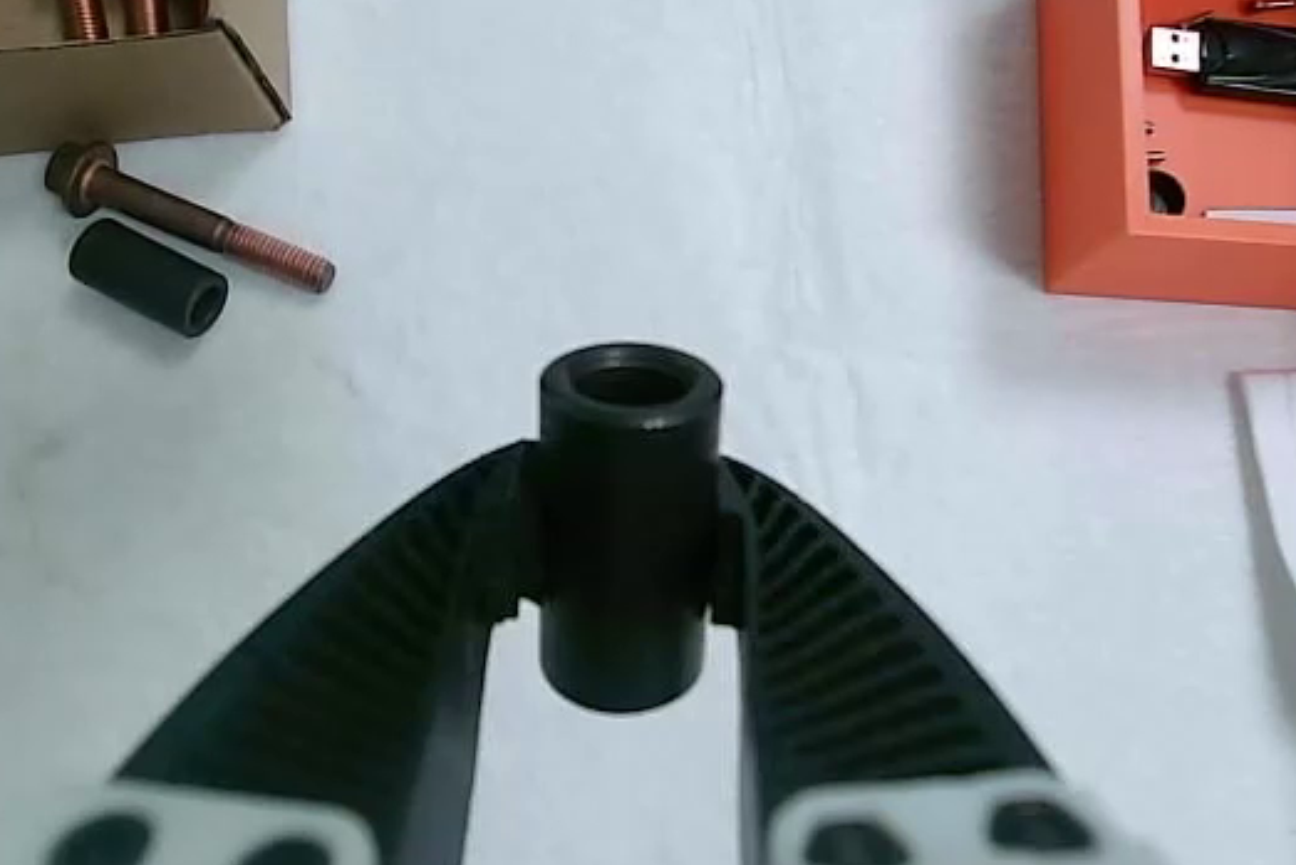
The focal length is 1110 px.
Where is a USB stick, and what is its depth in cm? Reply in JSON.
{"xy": [1260, 58], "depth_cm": 30.2}
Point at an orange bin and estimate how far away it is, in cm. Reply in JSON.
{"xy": [1079, 105], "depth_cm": 28.4}
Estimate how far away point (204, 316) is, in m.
0.28
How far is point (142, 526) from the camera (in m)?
0.28
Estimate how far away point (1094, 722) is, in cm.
27.0
